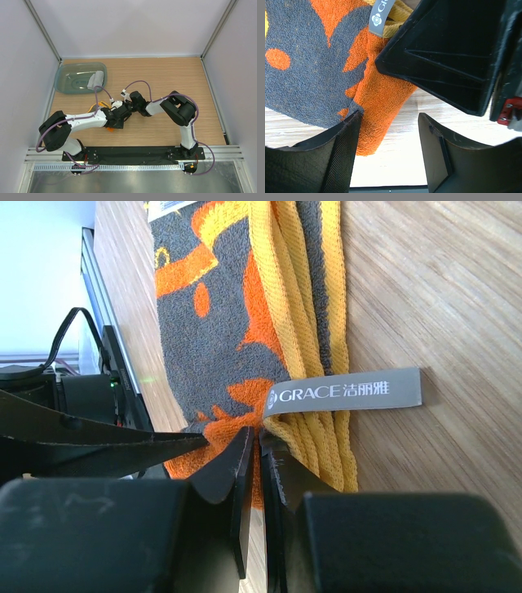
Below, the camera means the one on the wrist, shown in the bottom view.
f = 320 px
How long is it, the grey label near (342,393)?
Tip to tip, the grey label near (342,393) measures about 54 mm.

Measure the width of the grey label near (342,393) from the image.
The grey label near (342,393) has a width of 12 mm.

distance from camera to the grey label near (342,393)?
The grey label near (342,393) lies at roughly 109 mm from the camera.

